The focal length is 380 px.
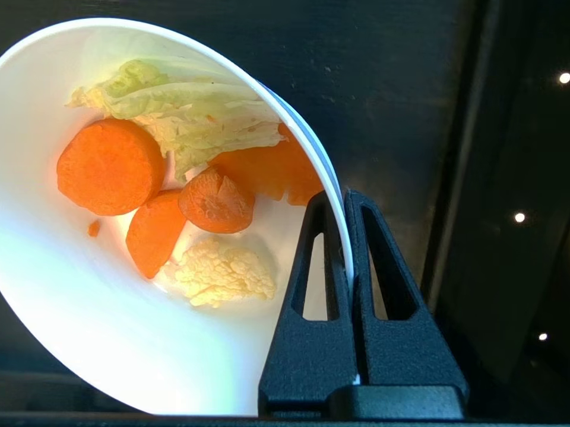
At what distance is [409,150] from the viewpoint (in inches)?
6.33

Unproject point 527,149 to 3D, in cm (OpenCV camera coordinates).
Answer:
(10.6, -2.8, 15.8)

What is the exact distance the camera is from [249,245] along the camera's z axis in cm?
15.4

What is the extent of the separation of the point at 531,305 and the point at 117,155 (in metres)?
0.199

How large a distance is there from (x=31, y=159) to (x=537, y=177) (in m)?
0.202

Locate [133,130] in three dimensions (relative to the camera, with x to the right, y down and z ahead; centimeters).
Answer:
(-5.2, -2.9, 13.5)

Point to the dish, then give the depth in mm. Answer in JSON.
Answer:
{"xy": [48, 284], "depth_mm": 143}

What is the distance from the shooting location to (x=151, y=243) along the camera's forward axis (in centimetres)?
15.2

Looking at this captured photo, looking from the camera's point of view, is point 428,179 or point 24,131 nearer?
point 24,131

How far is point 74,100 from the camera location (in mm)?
130

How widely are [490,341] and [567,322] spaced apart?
0.129ft

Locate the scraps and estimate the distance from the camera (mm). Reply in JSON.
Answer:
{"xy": [107, 166], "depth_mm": 138}

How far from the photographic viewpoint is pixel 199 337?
15.7 centimetres

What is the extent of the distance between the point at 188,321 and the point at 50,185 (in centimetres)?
7.3

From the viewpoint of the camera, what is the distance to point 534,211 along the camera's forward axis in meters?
0.167

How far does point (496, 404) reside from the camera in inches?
8.02

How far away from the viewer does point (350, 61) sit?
0.494 feet

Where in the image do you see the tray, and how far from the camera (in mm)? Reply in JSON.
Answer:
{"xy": [404, 88], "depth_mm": 152}

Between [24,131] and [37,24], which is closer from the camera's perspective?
[24,131]
